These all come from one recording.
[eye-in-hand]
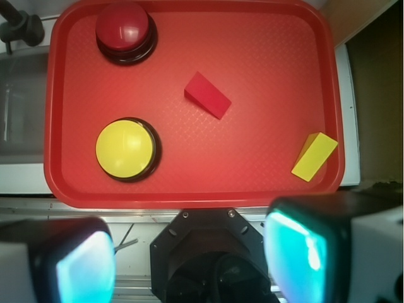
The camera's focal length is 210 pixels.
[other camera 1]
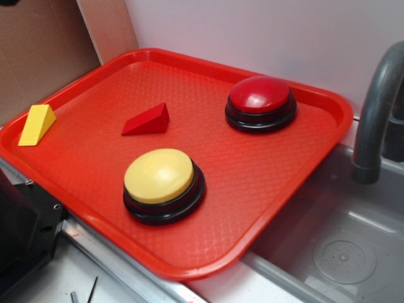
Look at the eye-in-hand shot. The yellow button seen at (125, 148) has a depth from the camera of 251 mm.
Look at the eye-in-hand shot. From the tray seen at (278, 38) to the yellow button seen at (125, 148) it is 265 mm.
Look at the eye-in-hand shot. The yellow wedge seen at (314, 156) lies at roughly 271 mm from the camera.
